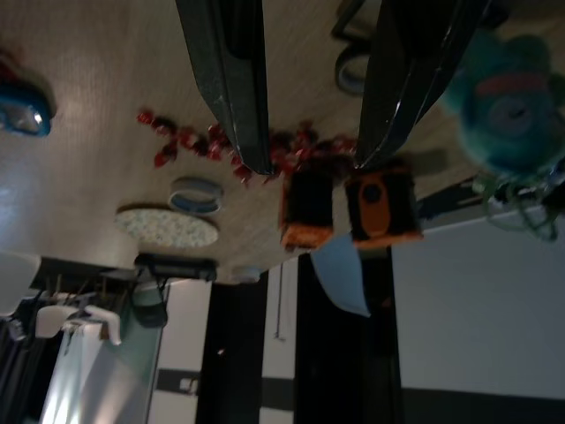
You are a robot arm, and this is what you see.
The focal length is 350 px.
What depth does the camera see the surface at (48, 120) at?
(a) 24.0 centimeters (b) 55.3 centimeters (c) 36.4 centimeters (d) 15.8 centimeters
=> (c)
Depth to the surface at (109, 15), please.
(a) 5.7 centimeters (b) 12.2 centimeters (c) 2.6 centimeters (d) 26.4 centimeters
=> (d)
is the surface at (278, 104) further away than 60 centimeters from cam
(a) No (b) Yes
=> (a)
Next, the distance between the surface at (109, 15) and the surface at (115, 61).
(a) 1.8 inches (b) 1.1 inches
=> (a)
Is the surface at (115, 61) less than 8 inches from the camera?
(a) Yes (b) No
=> (b)
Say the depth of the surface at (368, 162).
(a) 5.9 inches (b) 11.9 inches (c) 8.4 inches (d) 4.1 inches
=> (d)
